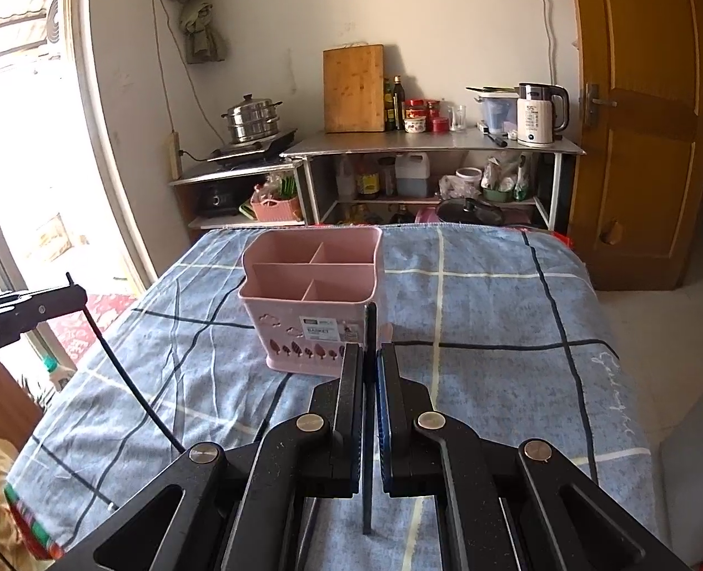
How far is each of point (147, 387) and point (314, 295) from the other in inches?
10.69

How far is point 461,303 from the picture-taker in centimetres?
44.9

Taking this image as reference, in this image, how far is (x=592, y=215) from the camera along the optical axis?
1.203 metres

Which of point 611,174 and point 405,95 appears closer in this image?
point 611,174

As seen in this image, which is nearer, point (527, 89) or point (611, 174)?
point (527, 89)

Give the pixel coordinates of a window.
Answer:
(19,118)

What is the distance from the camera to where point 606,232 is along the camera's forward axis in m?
1.224

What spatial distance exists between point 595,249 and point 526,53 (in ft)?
3.222

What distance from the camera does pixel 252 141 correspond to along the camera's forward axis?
1.402 metres

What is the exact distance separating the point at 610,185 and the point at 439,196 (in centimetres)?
81.8

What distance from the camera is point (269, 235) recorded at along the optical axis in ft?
1.321

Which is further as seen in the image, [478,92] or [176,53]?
[176,53]

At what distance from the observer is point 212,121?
5.495ft

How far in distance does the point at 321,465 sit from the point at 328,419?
1.6 cm

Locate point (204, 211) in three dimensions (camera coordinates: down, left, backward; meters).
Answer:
(-0.385, 0.790, -1.676)

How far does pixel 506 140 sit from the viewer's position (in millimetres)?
1157

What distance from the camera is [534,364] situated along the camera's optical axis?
342 millimetres

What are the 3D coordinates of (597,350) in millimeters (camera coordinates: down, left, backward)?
(82, -293, -328)
